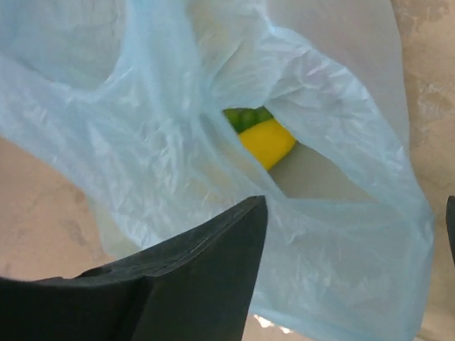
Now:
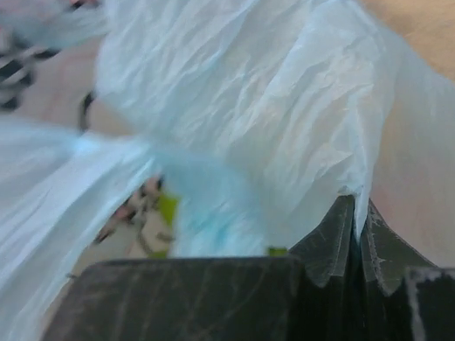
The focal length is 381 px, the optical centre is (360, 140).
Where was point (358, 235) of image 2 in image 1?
on the gripper
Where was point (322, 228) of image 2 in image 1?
on the gripper
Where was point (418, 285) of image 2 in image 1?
on the gripper
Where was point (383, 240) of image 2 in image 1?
on the gripper
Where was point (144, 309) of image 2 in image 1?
on the gripper
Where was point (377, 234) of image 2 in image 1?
on the gripper
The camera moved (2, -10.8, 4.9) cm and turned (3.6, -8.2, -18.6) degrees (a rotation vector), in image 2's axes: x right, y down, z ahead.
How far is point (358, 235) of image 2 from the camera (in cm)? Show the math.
Match in image 1: it moves with the camera, so can't triangulate
Estimated depth ≈ 10.0 cm
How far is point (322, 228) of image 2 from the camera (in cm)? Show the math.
Match in image 1: it moves with the camera, so can't triangulate
Estimated depth ≈ 10.4 cm
